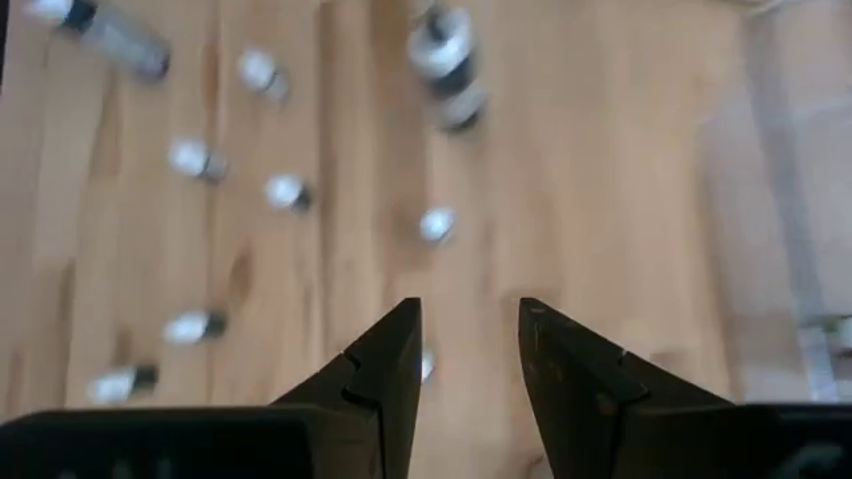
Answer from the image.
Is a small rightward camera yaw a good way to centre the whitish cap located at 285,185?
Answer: no
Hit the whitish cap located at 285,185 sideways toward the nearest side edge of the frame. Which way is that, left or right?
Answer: left
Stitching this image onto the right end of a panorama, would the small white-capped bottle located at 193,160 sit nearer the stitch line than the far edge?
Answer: yes
